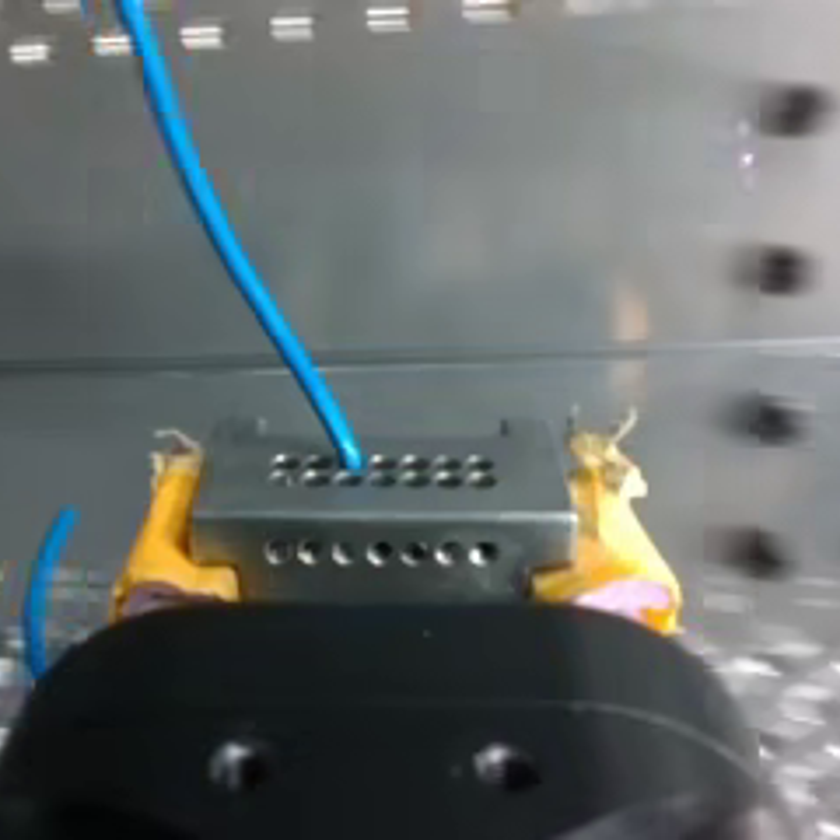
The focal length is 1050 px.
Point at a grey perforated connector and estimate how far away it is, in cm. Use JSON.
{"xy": [376, 526], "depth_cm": 11.4}
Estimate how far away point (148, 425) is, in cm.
25.5
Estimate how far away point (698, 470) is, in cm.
24.6
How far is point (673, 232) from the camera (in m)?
0.232
